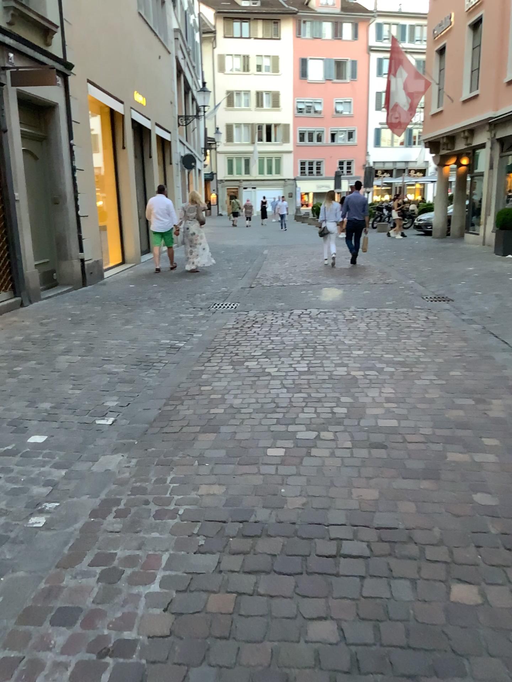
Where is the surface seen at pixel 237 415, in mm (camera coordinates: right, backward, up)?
(-111, -3578, -517)

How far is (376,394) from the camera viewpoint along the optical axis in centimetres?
386

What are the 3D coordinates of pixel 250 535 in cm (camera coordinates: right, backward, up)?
(-2, -225, -80)

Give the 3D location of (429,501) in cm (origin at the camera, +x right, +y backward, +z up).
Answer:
(76, -248, -73)

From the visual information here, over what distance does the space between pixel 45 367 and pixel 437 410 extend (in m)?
3.02

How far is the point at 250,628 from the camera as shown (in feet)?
5.79

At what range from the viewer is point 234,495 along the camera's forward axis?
2.58m

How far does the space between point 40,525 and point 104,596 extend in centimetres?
62

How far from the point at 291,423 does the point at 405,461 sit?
2.54 ft

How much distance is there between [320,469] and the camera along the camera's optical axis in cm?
281

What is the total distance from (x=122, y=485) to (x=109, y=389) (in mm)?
1513

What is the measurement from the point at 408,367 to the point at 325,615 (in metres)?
2.87

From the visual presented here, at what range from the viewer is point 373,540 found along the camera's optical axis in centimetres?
219

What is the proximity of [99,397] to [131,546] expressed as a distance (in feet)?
6.25

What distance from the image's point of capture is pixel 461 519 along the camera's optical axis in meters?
2.33

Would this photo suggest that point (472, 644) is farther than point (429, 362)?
No

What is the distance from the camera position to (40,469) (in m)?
2.93

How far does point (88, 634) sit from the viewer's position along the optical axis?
178 cm

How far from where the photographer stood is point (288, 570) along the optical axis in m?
2.03

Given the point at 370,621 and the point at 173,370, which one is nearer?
the point at 370,621
